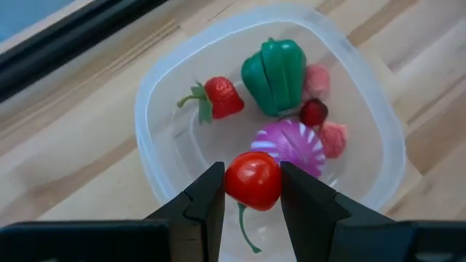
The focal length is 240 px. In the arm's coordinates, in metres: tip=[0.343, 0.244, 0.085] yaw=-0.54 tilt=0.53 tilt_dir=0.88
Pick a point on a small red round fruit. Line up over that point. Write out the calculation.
Small red round fruit: pixel (253, 180)
Going straight down, the gripper lands at: (256, 174)
Error right in the picture ~ -0.004 m
Error up in the picture ~ -0.003 m
Picture right, in the arm's axes = (cos(yaw), sin(yaw)) = (cos(-0.54), sin(-0.54)) = (0.858, -0.514)
Picture up, in the arm's axes = (-sin(yaw), cos(yaw)) = (0.514, 0.858)
Move = error right * picture right + error up * picture up = -0.004 * (0.858, -0.514) + (-0.003) * (0.514, 0.858) = (-0.005, -0.001) m
Target = tip + move = (0.343, 0.244) + (-0.005, -0.001) = (0.338, 0.243) m
Length of the move = sqrt((-0.005)**2 + (-0.001)**2) = 0.005 m
Already lined up (within 0.02 m)? 0.005 < 0.02, so yes
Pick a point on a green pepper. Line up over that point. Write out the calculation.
Green pepper: pixel (276, 73)
Going straight down, the gripper lands at: (256, 174)
Error right in the picture ~ 0.022 m
Error up in the picture ~ 0.070 m
Picture right, in the arm's axes = (cos(yaw), sin(yaw)) = (cos(-0.54), sin(-0.54)) = (0.858, -0.514)
Picture up, in the arm's axes = (-sin(yaw), cos(yaw)) = (0.514, 0.858)
Move = error right * picture right + error up * picture up = 0.022 * (0.858, -0.514) + 0.070 * (0.514, 0.858) = (0.055, 0.049) m
Target = tip + move = (0.343, 0.244) + (0.055, 0.049) = (0.398, 0.293) m
Length of the move = sqrt(0.055**2 + 0.049**2) = 0.074 m
Already lined up (within 0.02 m)? 0.074 >= 0.02, so no
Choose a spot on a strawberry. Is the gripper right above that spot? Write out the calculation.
Strawberry: pixel (220, 98)
Going straight down, the gripper lands at: (256, 174)
Error right in the picture ~ -0.017 m
Error up in the picture ~ 0.055 m
Picture right, in the arm's axes = (cos(yaw), sin(yaw)) = (cos(-0.54), sin(-0.54)) = (0.858, -0.514)
Picture up, in the arm's axes = (-sin(yaw), cos(yaw)) = (0.514, 0.858)
Move = error right * picture right + error up * picture up = -0.017 * (0.858, -0.514) + 0.055 * (0.514, 0.858) = (0.014, 0.056) m
Target = tip + move = (0.343, 0.244) + (0.014, 0.056) = (0.357, 0.300) m
Length of the move = sqrt(0.014**2 + 0.056**2) = 0.058 m
Lined up (within 0.02 m)? 0.058 >= 0.02, so no
